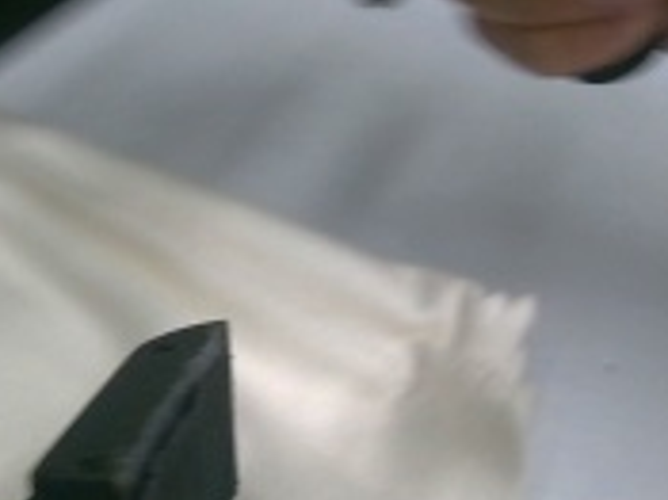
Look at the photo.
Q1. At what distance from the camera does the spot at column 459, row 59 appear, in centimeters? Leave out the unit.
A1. 28.0

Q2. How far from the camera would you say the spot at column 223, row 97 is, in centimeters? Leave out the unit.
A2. 24.2

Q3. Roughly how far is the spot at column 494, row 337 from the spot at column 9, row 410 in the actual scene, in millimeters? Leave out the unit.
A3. 110

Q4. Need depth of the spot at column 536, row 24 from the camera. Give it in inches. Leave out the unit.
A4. 6.5

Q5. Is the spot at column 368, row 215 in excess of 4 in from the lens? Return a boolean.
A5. true

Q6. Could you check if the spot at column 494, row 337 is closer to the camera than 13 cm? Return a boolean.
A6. false

